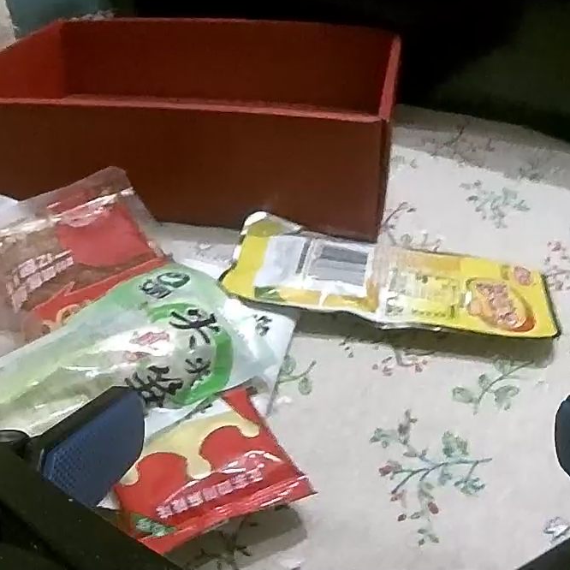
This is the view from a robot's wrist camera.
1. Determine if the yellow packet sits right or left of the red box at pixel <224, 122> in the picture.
Right
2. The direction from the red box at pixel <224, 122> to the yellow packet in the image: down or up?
Down
